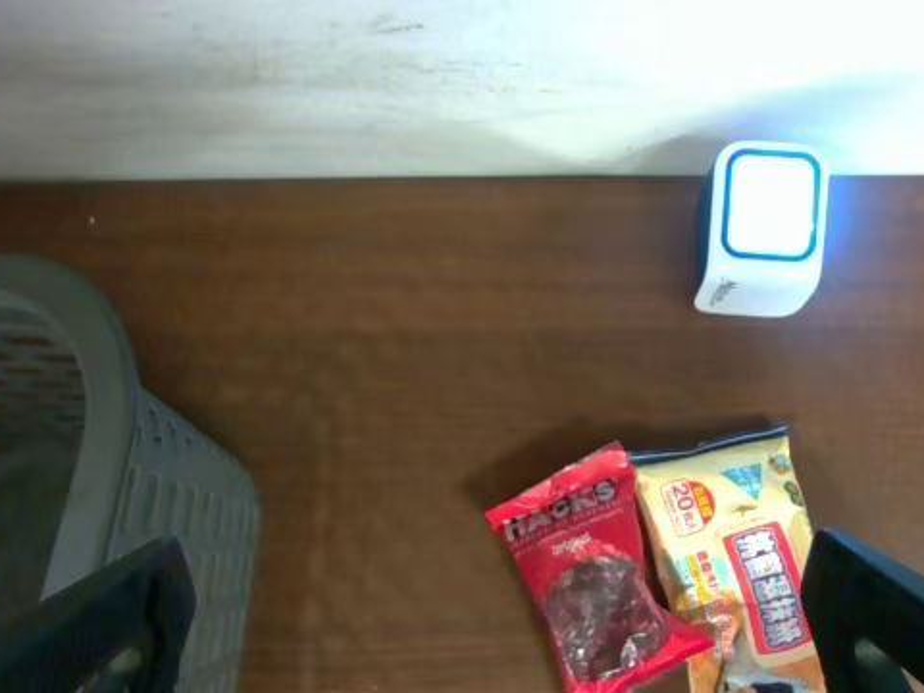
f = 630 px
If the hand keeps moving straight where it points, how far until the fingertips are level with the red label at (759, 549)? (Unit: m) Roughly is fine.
Around 0.27 meters.
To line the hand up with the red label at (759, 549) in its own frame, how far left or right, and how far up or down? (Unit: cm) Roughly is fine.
Right: 19 centimeters, down: 26 centimeters.
